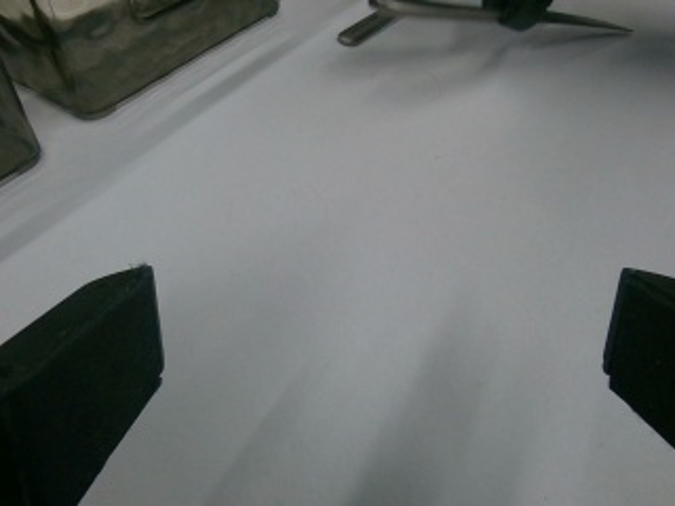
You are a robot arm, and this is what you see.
Q1. Of the spot at (574, 30) and the spot at (365, 270), which is a longer way from the camera?
A1. The spot at (574, 30)

Q2. How far is the spot at (604, 150) from where the picture was taken in inches?
A2. 9.5 in

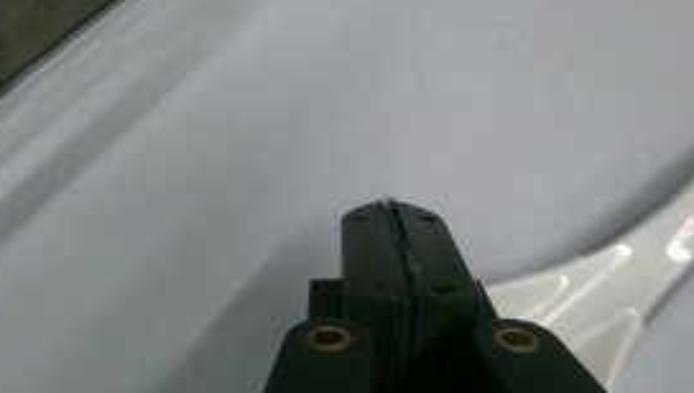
Q3. Of the spot at (11, 338) and the spot at (261, 128), which is a longer way from the camera?
A3. The spot at (261, 128)

Q4. How far is the spot at (509, 169) from where the picture was taken in inches?
A4. 5.7 in

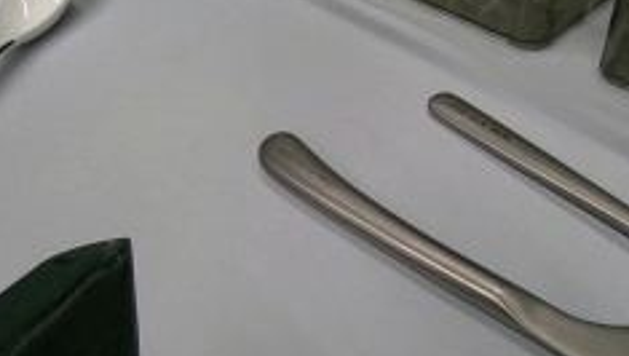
Q5. Of the spot at (231, 319) and the spot at (52, 210), which is a longer way from the camera?
A5. The spot at (52, 210)

Q6. How far is the spot at (100, 194) from where the picture was taken in inches?
A6. 8.7 in

